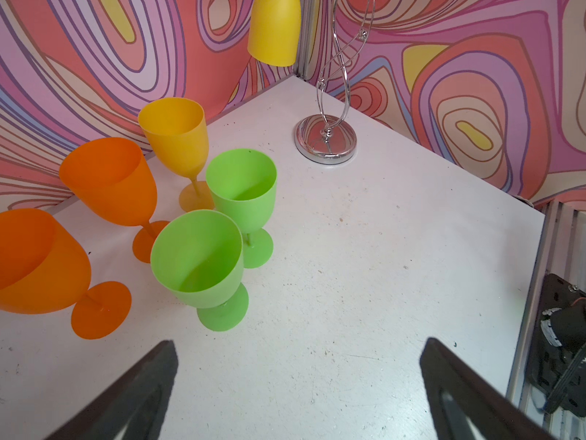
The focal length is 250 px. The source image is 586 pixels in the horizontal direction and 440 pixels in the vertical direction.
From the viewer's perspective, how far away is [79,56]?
38.2 centimetres

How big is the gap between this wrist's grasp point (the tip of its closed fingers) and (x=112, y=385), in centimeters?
5.7

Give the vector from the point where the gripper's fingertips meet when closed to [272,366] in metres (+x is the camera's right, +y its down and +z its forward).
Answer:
(-0.027, 0.136, 0.241)

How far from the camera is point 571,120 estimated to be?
0.452m

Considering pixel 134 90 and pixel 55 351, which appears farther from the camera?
pixel 134 90

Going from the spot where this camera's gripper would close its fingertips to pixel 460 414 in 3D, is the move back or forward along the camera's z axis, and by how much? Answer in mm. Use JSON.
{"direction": "back", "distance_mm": 17}

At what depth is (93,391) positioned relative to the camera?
308 mm

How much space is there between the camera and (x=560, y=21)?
0.395 meters

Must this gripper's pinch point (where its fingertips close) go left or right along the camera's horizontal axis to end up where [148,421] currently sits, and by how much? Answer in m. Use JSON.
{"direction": "left", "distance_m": 0.047}

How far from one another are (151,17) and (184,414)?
0.576 meters

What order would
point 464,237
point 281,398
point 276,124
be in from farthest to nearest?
point 276,124, point 464,237, point 281,398

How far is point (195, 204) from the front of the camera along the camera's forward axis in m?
0.461

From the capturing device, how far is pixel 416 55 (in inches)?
21.95

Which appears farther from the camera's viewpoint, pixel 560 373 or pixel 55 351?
pixel 560 373

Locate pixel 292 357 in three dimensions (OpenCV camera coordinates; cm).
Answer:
(0.0, 17.8, 34.3)

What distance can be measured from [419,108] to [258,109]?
411 mm

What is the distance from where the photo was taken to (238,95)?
66.2 cm

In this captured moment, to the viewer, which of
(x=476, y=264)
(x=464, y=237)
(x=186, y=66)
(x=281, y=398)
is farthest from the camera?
(x=186, y=66)

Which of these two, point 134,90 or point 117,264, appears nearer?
point 117,264

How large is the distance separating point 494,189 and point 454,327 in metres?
0.337

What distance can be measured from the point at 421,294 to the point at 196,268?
35.1 centimetres

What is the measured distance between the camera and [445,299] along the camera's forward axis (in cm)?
40.4

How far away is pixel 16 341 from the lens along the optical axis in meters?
0.329

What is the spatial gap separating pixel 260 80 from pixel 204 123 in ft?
1.410

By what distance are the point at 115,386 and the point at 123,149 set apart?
1.049 ft

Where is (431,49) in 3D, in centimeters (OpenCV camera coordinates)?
(30.5, -34.9, 53.2)

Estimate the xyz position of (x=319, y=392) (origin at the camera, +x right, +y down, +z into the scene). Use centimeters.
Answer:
(3.5, 21.0, 32.5)
